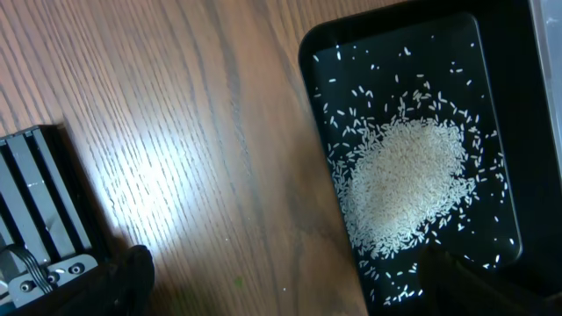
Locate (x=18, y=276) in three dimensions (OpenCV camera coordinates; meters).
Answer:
(-0.201, 0.090, 0.215)

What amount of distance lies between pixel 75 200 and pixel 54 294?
0.20 m

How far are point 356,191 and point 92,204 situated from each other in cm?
22.9

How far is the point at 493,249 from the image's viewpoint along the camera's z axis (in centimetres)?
27.6

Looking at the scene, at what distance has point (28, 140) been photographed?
0.22 m

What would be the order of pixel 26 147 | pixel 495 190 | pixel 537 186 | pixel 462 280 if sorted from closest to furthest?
1. pixel 462 280
2. pixel 26 147
3. pixel 537 186
4. pixel 495 190

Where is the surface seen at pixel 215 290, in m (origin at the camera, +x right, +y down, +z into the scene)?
(-0.061, 0.120, 0.257)

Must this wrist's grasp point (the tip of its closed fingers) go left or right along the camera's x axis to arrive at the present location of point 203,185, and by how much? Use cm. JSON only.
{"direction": "left", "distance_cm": 6.8}

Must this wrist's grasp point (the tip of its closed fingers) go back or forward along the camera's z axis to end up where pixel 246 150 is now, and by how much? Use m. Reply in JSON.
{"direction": "forward", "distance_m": 0.152}

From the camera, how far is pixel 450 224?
269mm

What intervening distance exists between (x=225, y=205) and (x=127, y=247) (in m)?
0.09

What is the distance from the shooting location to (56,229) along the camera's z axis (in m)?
0.22

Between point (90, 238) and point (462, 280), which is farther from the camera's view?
point (90, 238)

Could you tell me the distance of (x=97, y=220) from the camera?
0.24m

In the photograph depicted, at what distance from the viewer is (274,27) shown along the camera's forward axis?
0.787ft

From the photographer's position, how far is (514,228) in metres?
0.28

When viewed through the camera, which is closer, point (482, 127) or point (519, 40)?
point (519, 40)

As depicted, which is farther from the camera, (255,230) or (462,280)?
(255,230)

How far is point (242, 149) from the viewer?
247 mm

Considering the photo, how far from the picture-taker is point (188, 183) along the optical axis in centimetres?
24.6

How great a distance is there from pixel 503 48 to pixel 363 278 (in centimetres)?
23.7

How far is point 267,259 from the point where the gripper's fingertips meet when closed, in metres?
0.17

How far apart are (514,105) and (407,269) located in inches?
6.88

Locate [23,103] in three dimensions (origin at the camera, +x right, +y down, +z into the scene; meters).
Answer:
(-0.211, -0.045, 0.229)

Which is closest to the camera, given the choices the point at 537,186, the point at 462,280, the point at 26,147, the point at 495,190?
the point at 462,280

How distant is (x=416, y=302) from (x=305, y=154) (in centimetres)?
18.1

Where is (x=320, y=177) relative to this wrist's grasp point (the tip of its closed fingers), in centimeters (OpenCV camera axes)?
(3.4, -1.6, 16.0)
